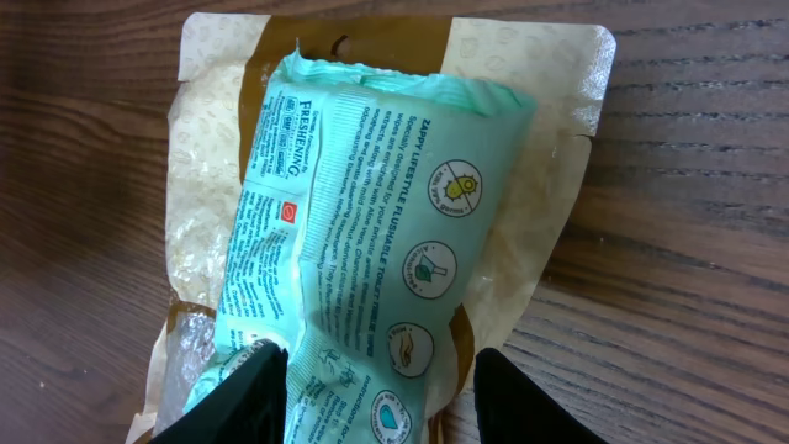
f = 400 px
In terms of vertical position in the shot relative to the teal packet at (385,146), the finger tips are further down.
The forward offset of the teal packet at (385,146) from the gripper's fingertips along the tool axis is 2 centimeters.
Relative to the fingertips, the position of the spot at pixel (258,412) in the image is lower.
